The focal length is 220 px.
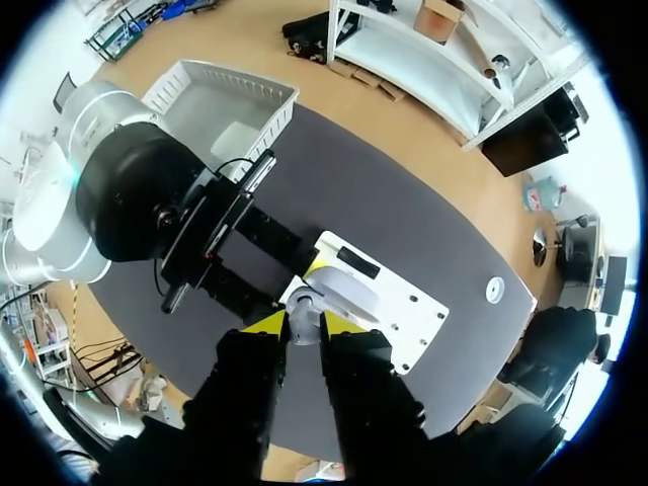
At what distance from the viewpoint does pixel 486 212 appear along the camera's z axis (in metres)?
1.125

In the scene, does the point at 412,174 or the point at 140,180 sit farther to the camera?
the point at 412,174

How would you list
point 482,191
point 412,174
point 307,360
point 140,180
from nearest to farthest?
point 140,180, point 307,360, point 412,174, point 482,191

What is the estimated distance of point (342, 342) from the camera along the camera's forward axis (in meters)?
0.081

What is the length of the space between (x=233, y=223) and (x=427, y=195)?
0.359 metres

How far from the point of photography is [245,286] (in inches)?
5.00

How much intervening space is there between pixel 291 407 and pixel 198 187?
432 mm

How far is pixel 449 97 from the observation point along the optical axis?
1.001 metres

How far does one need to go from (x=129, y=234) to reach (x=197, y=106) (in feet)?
1.451

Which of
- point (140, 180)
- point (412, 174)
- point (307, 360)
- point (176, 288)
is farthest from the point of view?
point (412, 174)

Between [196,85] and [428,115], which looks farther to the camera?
[428,115]

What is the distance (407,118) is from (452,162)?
414mm

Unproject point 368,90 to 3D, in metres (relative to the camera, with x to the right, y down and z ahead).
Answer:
(0.383, -0.982, 1.165)

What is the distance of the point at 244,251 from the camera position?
0.344m

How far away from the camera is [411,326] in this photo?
33.5 centimetres

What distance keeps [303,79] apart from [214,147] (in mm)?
1219

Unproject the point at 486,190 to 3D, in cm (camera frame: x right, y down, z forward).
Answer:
(126.2, -32.6, 113.4)

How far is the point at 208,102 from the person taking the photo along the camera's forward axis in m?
0.365

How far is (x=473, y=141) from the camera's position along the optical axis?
1.014 m

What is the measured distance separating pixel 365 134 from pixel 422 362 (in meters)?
1.194

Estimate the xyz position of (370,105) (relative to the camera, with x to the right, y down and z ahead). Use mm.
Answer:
(379, -840, 1159)

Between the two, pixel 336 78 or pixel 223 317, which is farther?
pixel 336 78

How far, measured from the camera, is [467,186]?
1.133 metres
